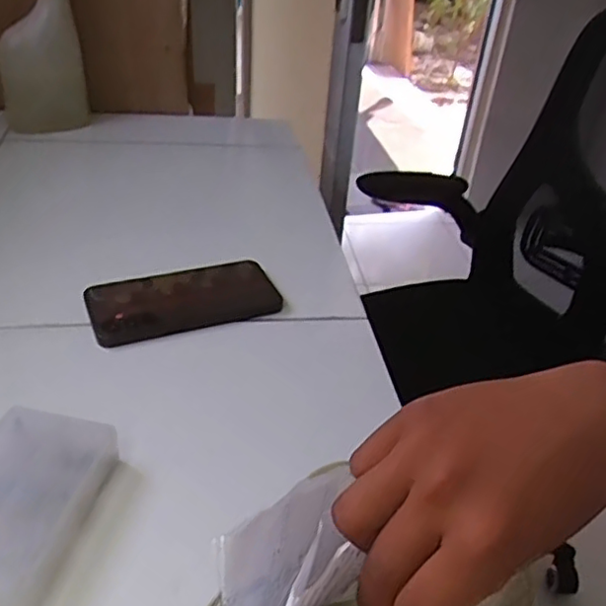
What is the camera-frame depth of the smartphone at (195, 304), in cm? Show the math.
Opposite edges: (89, 320), (272, 282)
Real span parallel to the image plane ≈ 16.9 cm
Span in pixels = √((272 - 89)² + (320 - 282)²) = 187 px
Focal length ≈ 620 px
Distance from the camera = focal length · real span / span in pixels = 620 · 16.9 / 187 = 56.0 cm
